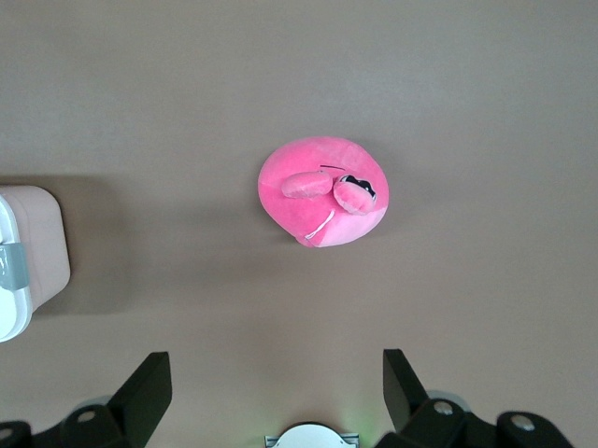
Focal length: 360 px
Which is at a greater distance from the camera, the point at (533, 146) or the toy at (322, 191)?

point at (533, 146)

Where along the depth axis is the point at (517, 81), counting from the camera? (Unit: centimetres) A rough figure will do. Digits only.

56

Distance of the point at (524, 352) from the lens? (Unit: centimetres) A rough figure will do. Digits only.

66

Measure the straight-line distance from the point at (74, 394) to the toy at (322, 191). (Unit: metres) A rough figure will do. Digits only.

0.67

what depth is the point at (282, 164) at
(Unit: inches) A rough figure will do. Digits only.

19

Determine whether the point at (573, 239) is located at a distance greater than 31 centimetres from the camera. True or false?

True.

